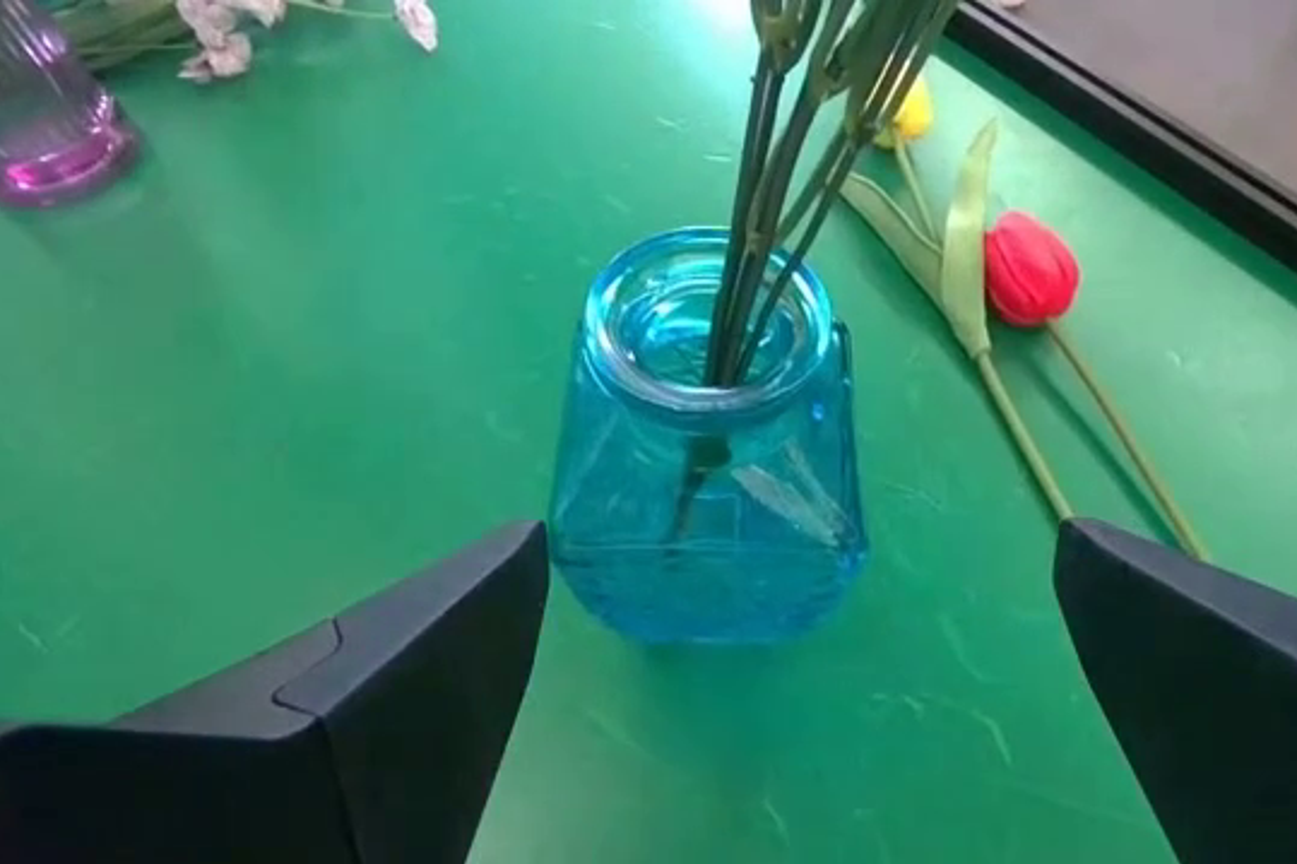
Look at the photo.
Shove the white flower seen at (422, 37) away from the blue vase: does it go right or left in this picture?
left
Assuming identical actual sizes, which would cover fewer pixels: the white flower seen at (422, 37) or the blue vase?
the white flower
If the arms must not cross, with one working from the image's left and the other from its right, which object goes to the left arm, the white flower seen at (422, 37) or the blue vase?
the white flower
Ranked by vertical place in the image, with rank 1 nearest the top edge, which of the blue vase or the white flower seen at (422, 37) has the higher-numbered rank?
the blue vase
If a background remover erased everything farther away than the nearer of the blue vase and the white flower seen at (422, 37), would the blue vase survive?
yes
